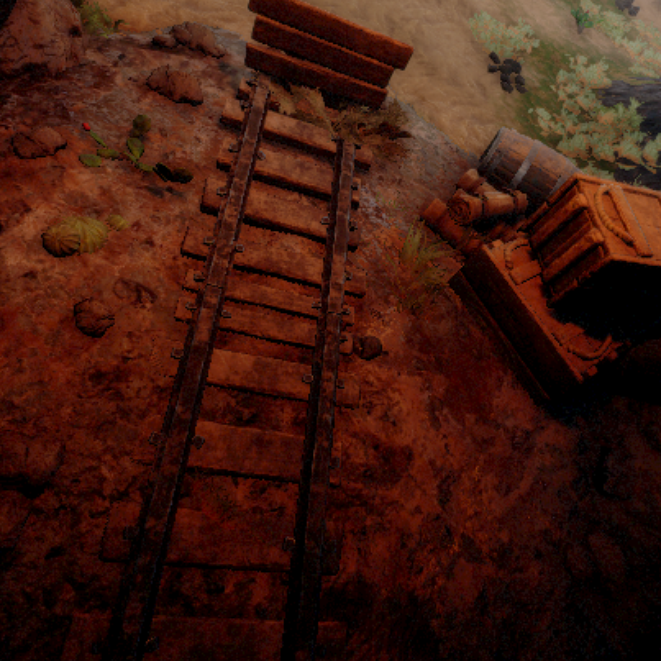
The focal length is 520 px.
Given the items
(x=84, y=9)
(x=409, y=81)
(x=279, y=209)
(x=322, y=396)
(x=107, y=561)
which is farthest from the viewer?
(x=409, y=81)

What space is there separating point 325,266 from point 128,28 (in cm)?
272

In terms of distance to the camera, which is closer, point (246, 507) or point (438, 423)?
point (246, 507)

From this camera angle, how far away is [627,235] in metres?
2.88

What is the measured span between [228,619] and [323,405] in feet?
3.39

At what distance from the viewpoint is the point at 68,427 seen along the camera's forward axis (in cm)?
264

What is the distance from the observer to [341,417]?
3109mm

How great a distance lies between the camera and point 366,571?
2.79 m

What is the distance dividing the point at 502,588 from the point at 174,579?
1.71m

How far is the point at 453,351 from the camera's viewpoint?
354 cm

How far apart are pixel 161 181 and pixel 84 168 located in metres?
0.44

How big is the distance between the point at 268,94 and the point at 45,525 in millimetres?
3125

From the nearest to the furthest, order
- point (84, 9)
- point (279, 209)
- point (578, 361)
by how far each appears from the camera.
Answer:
point (578, 361)
point (279, 209)
point (84, 9)

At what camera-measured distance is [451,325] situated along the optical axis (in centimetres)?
365

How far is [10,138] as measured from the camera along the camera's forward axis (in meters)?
3.20

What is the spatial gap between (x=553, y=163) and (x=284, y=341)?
2963mm

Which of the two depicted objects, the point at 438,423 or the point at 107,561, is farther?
the point at 438,423

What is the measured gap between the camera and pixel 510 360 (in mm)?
3570

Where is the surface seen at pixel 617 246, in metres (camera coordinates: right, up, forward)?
(1.69, 0.49, 2.89)

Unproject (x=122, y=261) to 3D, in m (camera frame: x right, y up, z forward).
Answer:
(-1.17, 0.41, 3.09)

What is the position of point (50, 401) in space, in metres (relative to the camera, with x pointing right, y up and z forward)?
(-1.31, -0.31, 2.69)

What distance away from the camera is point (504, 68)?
628 cm

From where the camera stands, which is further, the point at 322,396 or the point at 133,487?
the point at 322,396
